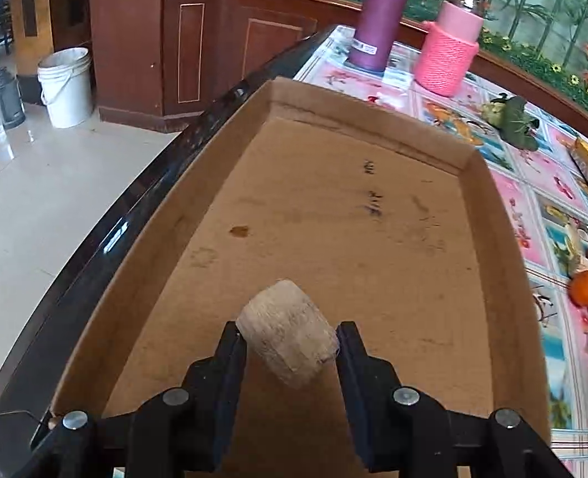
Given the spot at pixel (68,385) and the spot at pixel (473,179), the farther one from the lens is the spot at pixel (473,179).
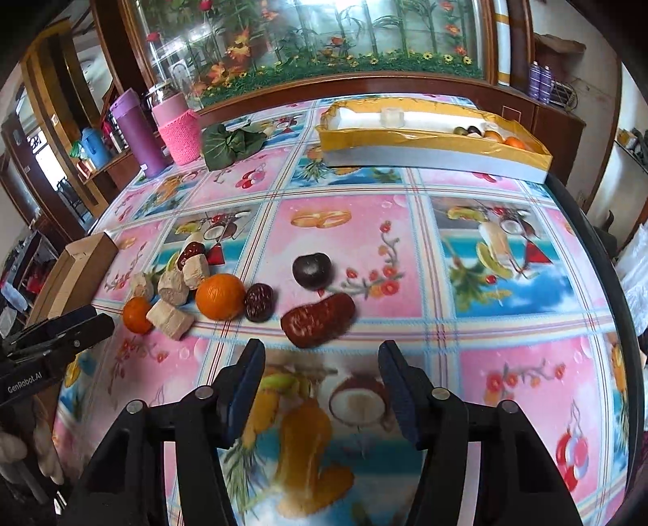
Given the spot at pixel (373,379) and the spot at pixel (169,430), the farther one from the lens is the spot at pixel (373,379).
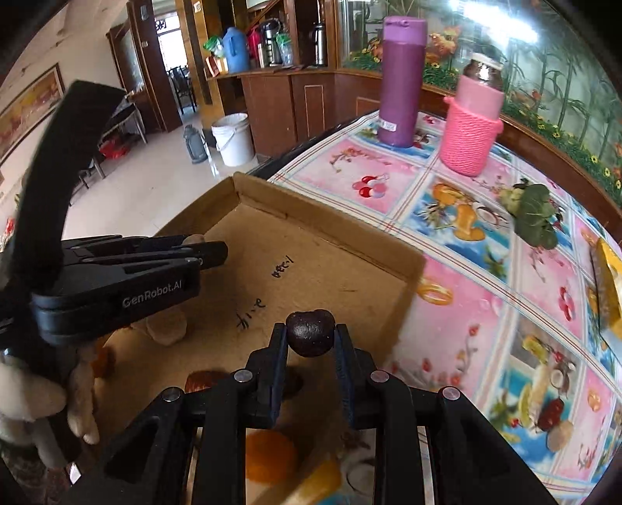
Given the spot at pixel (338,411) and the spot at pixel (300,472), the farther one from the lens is the spot at pixel (338,411).
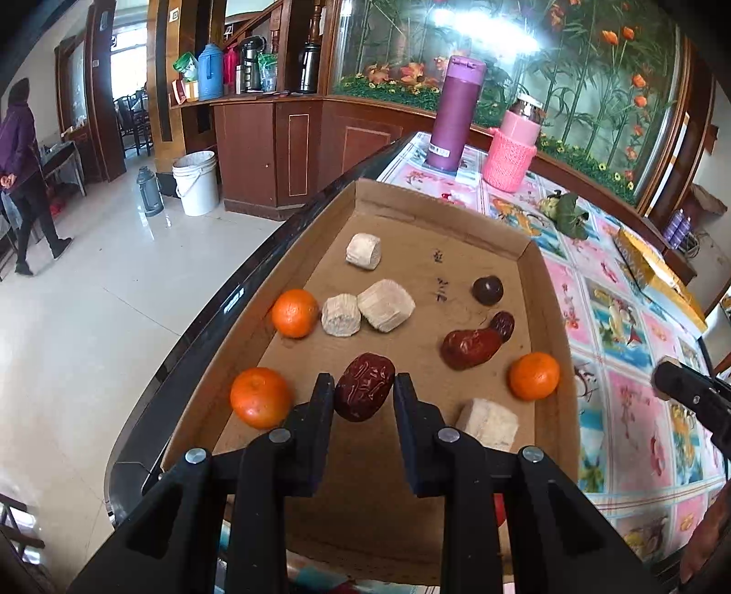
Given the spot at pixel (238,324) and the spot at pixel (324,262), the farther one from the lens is the spot at pixel (324,262).
